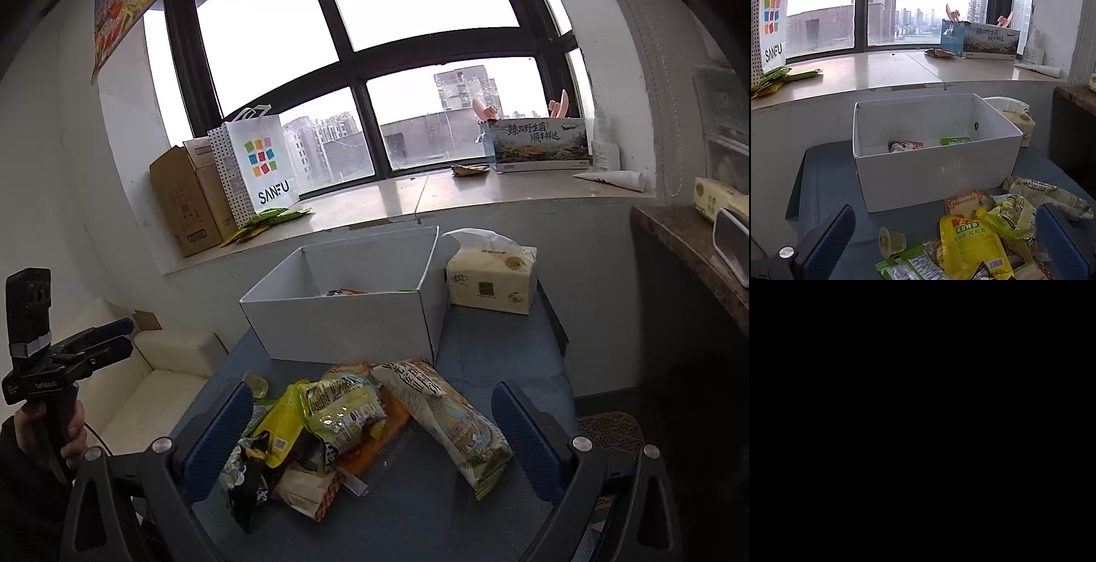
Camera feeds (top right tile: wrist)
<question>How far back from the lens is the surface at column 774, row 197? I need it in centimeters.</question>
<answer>That's 54.6 centimeters.</answer>
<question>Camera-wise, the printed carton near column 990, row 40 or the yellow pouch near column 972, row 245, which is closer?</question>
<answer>Should be the yellow pouch.</answer>
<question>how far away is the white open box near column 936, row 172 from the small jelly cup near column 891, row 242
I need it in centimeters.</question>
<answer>13.2 centimeters</answer>
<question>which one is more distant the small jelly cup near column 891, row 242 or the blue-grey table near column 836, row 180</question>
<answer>That would be the blue-grey table.</answer>
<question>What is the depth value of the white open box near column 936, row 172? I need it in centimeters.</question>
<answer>Somewhere near 34.9 centimeters.</answer>
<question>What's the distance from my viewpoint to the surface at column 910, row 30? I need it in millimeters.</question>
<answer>About 1004 millimeters from the camera.</answer>
